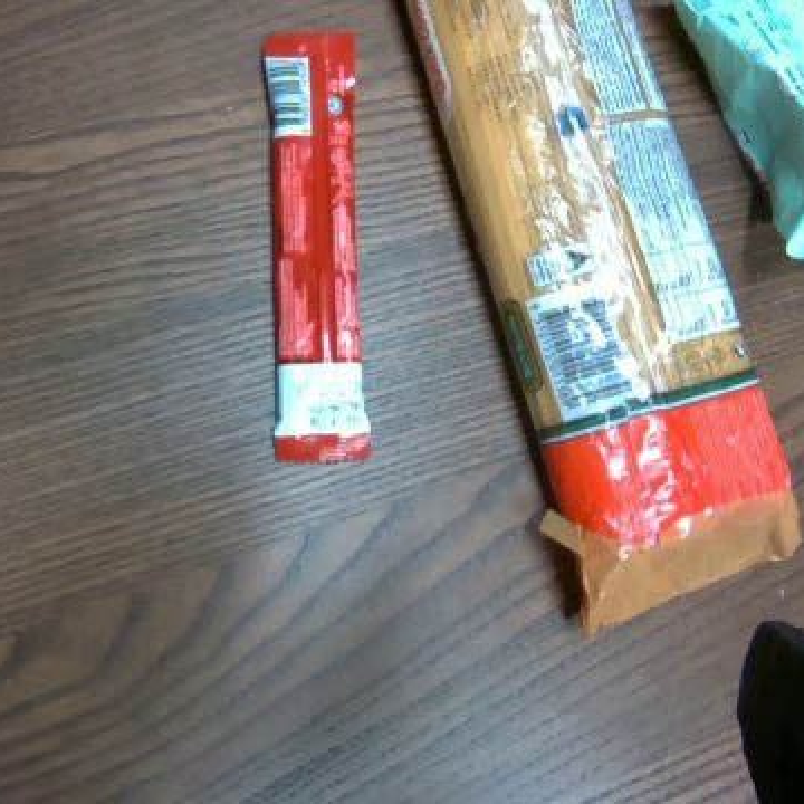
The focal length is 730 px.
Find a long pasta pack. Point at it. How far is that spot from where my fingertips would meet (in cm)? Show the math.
Where the fingertips would meet: pixel (341, 661), depth ≈ 9.5 cm
Long pasta pack: pixel (666, 465), depth ≈ 24.5 cm
Ahead = object depth - fingertip depth = 24.5 - 9.5 = 15.0 cm
Right of the fingertips ≈ 10.9 cm
Down from the fingertips ≈ -1.3 cm
Straight-line distance = √(ahead² + right² + down²) = √(15.0² + 10.9² + (-1.3)²) = 18.6 cm
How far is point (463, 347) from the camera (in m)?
0.271
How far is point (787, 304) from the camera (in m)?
0.294
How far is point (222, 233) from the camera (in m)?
0.262
